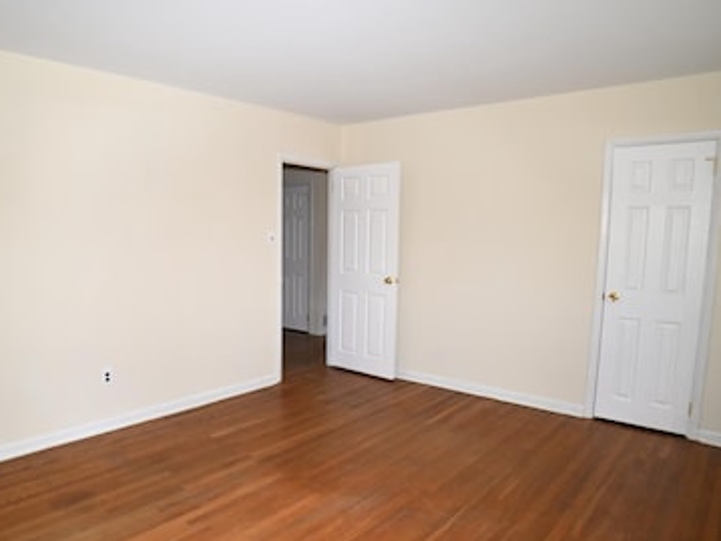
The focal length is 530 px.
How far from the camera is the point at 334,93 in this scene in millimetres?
4213

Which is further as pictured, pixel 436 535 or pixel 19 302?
pixel 19 302

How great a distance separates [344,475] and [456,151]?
3036 mm

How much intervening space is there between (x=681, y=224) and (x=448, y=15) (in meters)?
2.41

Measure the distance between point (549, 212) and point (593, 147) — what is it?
0.55 metres

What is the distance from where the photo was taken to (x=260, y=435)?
12.1 ft

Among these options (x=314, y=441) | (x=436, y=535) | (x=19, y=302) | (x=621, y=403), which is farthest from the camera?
(x=621, y=403)

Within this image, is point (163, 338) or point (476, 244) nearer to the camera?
point (163, 338)

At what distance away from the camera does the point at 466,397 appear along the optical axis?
482cm

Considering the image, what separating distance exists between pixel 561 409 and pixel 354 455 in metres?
1.95

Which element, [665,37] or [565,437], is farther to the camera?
[565,437]

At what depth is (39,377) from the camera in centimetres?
320

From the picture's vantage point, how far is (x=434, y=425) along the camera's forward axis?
13.3ft

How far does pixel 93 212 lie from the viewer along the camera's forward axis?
3446 mm

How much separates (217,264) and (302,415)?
1.44 m

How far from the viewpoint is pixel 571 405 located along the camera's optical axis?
446 cm

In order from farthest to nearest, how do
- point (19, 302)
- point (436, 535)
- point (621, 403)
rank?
point (621, 403) → point (19, 302) → point (436, 535)

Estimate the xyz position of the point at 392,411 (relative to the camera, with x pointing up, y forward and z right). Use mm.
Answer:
(-1162, 4342, 236)

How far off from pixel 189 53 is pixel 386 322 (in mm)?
3037

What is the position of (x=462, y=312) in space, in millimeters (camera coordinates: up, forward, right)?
(-402, 4963, 893)

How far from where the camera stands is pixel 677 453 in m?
3.77

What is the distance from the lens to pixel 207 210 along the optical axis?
4.27 meters

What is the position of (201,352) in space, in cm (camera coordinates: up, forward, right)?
(-70, 429, -135)
